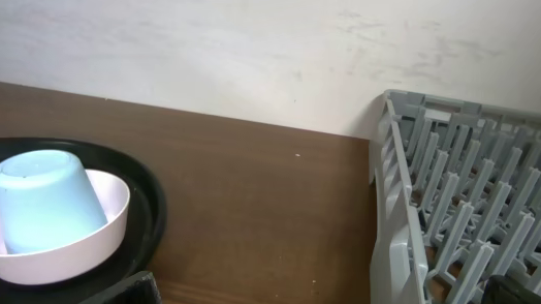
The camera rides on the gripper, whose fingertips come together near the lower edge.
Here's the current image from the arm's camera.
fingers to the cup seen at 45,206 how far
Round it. roughly 27 cm
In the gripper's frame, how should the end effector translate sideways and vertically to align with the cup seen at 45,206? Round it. left by 21 cm, then down by 6 cm
